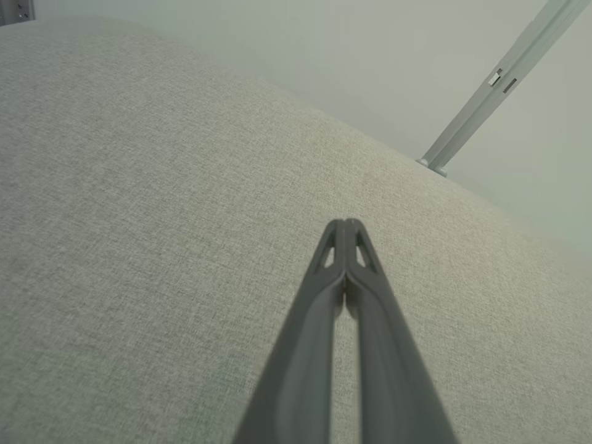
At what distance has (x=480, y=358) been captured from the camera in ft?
0.69

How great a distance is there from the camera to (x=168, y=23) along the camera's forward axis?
57.8 cm

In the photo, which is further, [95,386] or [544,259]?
[544,259]

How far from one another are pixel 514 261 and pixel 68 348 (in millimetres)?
388

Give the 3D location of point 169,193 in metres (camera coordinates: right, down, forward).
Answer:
(-0.080, -0.018, 0.203)

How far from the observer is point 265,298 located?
181 millimetres

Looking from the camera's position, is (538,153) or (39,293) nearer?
(39,293)

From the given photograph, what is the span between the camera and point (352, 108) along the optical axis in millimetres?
622

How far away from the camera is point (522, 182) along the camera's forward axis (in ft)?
2.17

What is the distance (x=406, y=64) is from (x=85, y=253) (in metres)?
0.58

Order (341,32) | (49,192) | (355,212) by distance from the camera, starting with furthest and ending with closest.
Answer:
(341,32) > (355,212) > (49,192)

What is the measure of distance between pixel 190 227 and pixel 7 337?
0.09 m

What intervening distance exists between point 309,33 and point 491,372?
1.906 feet

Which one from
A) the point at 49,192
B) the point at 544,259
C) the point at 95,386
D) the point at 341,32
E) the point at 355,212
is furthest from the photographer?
the point at 341,32

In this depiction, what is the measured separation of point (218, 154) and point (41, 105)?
0.12m

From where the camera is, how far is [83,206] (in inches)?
7.05

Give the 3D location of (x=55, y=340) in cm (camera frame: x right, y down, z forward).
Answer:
(-10.2, 5.0, 13.8)

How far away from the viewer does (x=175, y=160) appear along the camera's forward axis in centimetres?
22.4

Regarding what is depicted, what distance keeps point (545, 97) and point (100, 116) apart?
2.373ft

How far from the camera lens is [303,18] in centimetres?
52.6

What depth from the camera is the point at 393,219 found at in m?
0.27

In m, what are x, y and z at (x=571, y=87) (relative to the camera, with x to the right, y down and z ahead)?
(0.537, -0.263, 0.502)

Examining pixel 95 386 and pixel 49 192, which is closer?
pixel 95 386
